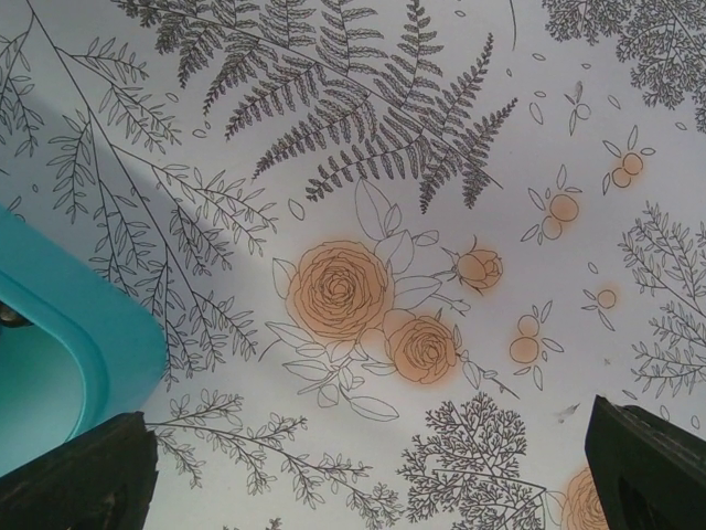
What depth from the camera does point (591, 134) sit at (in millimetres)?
196

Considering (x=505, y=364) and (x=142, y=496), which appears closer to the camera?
(x=142, y=496)

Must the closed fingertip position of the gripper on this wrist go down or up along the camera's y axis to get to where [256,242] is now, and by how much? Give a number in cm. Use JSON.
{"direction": "up", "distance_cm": 4.3}

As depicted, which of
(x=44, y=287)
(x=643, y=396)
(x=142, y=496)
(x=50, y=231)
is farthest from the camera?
(x=643, y=396)

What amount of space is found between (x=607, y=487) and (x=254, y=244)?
0.138m

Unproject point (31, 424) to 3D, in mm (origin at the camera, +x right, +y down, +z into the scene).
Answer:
(-117, 58, 175)

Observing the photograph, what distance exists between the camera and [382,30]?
18.9 centimetres

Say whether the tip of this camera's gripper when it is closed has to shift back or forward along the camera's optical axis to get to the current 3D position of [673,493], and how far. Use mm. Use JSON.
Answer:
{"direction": "back", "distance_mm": 23}

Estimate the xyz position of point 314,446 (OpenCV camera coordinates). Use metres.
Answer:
(-0.015, 0.071, 0.186)

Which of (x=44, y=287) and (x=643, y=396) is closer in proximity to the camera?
(x=44, y=287)

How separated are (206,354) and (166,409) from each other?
0.025 meters

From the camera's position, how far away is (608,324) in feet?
0.644

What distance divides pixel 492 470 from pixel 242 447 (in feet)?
0.333

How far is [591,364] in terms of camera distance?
196mm

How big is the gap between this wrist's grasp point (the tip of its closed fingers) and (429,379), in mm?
99

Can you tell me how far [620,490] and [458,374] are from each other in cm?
10.3

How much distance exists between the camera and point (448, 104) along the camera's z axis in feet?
0.626

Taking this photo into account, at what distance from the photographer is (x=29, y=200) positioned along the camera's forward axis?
0.177 metres

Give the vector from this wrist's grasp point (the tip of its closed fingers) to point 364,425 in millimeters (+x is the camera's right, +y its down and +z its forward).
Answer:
(-1, 29, 92)

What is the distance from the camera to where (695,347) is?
200mm

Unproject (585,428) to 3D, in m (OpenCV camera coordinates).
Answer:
(0.098, 0.069, 0.195)

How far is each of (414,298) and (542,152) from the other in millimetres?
81

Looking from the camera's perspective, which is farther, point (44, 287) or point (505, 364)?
point (505, 364)

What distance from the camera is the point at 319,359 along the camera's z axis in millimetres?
186

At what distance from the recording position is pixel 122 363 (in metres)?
0.145

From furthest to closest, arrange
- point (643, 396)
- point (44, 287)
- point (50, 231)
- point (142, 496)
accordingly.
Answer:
point (643, 396)
point (50, 231)
point (44, 287)
point (142, 496)

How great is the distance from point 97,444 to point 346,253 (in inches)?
4.70
